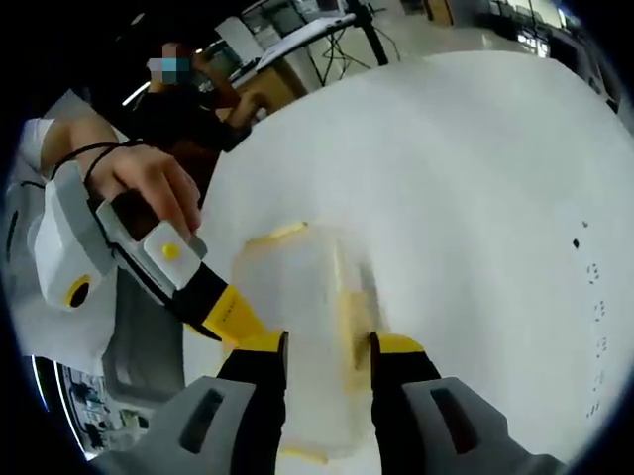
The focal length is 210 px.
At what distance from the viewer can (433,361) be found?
0.443 ft

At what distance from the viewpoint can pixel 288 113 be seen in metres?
0.42

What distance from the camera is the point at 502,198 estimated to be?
0.15 m

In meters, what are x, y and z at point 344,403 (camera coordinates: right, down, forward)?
(0.017, 0.150, 0.150)

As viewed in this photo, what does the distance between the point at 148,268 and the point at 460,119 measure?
35.3 cm

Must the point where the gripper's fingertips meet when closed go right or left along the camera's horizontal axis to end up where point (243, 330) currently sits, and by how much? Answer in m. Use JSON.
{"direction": "left", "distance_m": 0.059}

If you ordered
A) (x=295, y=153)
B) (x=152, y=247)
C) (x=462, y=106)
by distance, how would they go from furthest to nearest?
(x=295, y=153) > (x=462, y=106) > (x=152, y=247)

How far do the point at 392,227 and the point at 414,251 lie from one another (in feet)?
0.11

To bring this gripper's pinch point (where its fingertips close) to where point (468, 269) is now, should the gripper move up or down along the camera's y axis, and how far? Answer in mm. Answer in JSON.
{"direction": "up", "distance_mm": 30}

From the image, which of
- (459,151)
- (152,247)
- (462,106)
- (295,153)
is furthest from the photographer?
(295,153)

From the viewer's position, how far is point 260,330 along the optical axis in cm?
11.8

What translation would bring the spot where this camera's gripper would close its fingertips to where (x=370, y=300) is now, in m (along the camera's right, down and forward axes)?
(0.030, -0.001, 0.054)

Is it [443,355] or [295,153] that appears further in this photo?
[295,153]

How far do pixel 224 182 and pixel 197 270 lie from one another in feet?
1.26

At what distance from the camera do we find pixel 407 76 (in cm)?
29.7

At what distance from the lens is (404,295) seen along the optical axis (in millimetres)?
170

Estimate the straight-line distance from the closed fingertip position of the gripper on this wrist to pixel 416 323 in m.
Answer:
0.07

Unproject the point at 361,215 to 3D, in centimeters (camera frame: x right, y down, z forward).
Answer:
(3.8, -2.7, 22.2)

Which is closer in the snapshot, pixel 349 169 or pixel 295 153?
pixel 349 169

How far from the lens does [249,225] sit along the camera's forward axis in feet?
1.00

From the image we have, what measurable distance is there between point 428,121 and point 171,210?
1.003ft

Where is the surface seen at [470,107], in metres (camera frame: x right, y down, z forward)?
(0.214, -0.198, 0.208)

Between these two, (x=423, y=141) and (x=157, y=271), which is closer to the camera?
(x=157, y=271)

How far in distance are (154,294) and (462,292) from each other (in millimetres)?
249

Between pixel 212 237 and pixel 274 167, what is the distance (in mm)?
171

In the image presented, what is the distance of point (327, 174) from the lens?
0.27 metres

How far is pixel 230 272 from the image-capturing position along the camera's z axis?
0.28 meters
